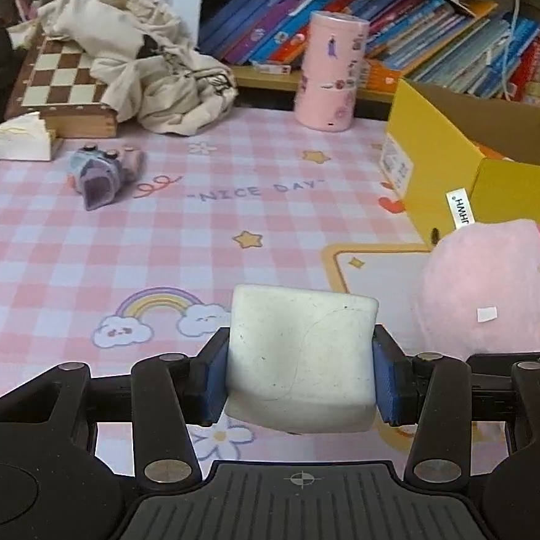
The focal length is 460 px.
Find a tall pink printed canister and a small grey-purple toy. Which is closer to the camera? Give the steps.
Tall pink printed canister: at (331, 71), depth ≈ 60.1 cm
Small grey-purple toy: at (100, 173), depth ≈ 39.8 cm
Comparison: 39.8 < 60.1
Answer: small grey-purple toy
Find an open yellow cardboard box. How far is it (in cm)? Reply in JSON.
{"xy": [538, 195], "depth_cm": 37.7}
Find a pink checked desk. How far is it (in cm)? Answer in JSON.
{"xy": [57, 269], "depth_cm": 33.4}
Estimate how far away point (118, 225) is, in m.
0.395
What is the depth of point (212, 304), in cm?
33.6
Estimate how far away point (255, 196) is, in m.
0.473
